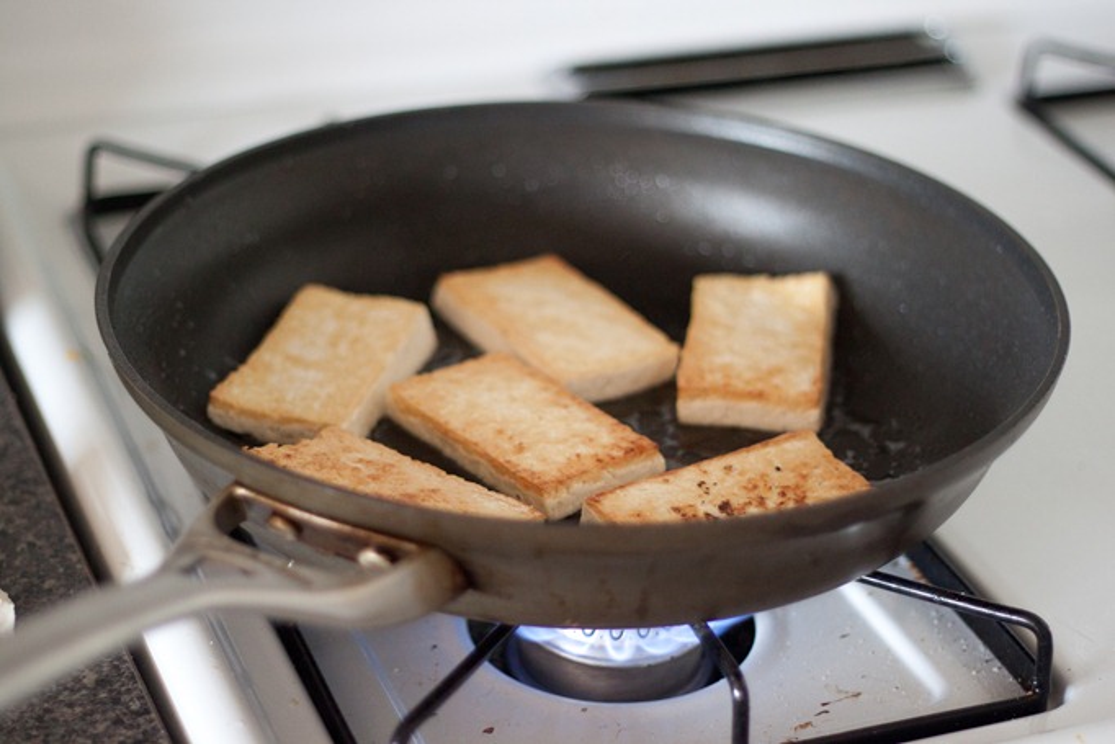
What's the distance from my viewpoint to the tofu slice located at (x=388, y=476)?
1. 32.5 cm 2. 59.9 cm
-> 2.
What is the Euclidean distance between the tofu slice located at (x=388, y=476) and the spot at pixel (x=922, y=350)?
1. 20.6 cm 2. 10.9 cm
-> 1.
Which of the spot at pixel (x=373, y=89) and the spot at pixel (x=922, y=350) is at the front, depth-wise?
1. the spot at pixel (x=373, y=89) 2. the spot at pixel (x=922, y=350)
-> 2.
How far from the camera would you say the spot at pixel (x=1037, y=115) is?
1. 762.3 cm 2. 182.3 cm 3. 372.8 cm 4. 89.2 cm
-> 4.
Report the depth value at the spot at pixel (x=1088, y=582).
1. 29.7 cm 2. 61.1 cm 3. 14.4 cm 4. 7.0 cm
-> 2.
